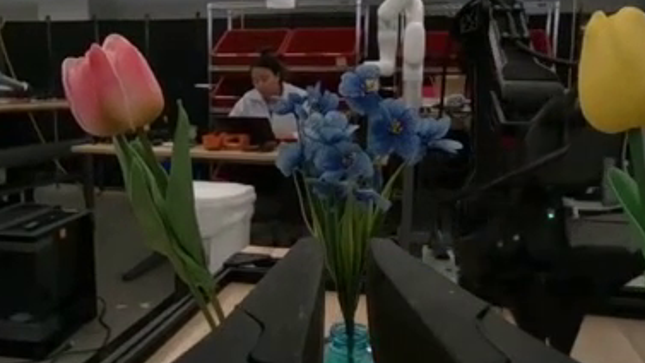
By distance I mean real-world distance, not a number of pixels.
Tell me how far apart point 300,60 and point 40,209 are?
179.7 centimetres

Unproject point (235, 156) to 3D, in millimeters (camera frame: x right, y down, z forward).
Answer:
(-453, -128, 2846)

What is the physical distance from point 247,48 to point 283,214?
1.125 metres

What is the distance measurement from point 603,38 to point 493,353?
7.04 inches

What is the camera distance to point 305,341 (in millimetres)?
66

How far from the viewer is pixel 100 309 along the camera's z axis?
2620mm

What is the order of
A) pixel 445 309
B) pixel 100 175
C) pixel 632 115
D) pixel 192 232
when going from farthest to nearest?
pixel 100 175 > pixel 192 232 > pixel 632 115 > pixel 445 309

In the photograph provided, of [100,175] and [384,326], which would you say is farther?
[100,175]

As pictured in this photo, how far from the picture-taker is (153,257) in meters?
3.372

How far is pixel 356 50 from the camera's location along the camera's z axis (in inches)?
138.31

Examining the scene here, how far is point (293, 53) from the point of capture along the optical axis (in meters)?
3.535

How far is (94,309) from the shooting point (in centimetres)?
253.2

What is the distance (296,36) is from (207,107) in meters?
0.733

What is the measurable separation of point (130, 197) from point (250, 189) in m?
2.403

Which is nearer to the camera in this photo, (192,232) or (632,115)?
(632,115)

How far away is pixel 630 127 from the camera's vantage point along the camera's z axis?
0.686ft

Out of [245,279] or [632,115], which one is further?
[245,279]

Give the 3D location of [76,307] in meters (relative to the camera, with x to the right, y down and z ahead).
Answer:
(-1.080, 0.551, 2.386)

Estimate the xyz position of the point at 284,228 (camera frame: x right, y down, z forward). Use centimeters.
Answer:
(-22.8, 27.9, 330.5)

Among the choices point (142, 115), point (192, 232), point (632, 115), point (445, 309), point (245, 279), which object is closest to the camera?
point (445, 309)

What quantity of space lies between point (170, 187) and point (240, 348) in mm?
256

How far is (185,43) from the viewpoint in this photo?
3.995 metres

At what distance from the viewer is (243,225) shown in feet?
8.839
